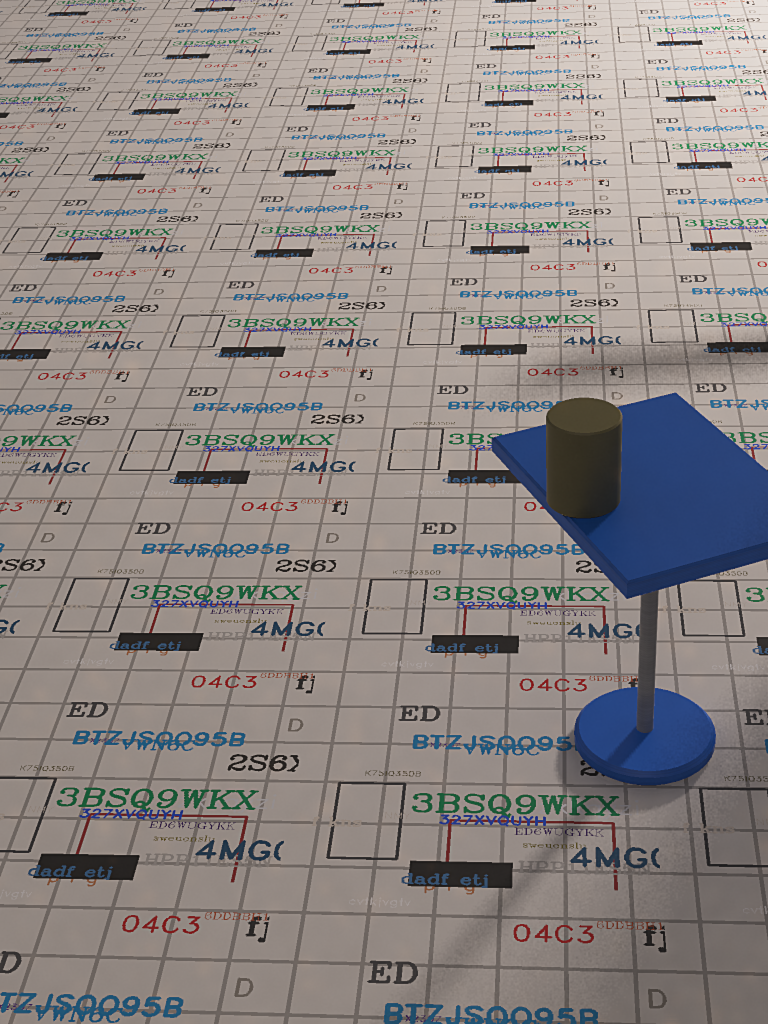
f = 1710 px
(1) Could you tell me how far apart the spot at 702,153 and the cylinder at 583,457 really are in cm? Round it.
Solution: 75
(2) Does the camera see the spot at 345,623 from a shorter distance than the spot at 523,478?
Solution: no
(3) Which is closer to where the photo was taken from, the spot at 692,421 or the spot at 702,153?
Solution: spot at 692,421
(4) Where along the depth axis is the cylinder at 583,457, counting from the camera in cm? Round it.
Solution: 63
